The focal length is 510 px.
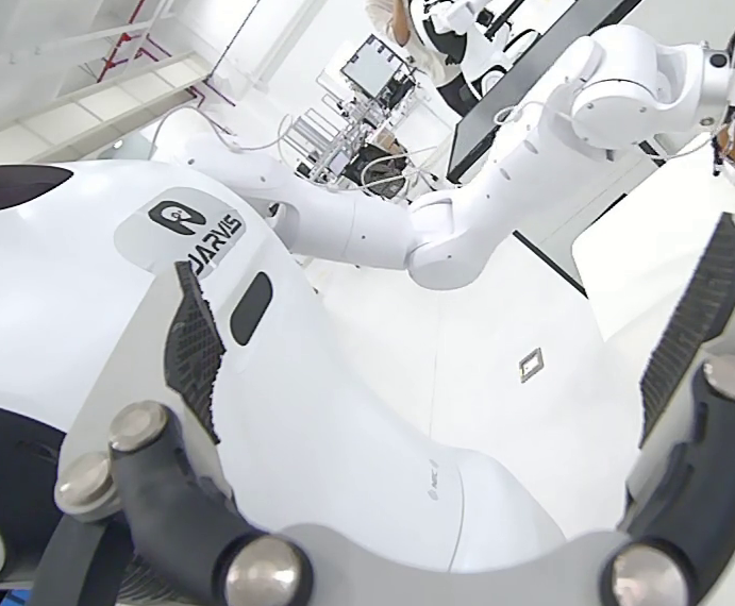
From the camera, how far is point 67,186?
14.09 inches

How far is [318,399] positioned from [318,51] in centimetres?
582.7

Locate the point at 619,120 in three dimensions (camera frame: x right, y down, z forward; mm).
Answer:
(216, -159, 410)

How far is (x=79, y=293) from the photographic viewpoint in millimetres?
308

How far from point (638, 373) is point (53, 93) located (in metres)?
6.172

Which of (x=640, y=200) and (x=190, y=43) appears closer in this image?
(x=640, y=200)

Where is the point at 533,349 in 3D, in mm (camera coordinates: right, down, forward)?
(650, 206, 2074)

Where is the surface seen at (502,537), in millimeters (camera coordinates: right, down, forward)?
(117, 214, 474)

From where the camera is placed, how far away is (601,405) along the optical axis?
1.569 meters

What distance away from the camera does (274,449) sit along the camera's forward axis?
355mm

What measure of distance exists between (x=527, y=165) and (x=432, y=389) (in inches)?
85.11

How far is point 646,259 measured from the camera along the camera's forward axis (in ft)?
2.280

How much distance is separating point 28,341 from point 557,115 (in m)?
0.421

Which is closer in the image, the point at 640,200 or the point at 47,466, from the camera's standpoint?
the point at 47,466

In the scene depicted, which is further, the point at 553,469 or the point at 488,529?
the point at 553,469

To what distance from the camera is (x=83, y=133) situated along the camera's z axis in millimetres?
4821

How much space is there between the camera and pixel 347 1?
5.106m

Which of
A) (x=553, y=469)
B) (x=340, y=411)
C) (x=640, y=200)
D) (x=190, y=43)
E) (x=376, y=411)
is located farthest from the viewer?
(x=190, y=43)

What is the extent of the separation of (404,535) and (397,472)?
4.7 cm

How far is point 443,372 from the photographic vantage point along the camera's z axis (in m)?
2.588

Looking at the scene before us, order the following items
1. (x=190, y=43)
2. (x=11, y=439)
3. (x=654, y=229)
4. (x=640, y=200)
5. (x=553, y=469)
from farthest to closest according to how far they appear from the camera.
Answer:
(x=190, y=43) → (x=553, y=469) → (x=640, y=200) → (x=654, y=229) → (x=11, y=439)

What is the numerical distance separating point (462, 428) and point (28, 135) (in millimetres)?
4828

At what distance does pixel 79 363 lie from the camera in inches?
11.50
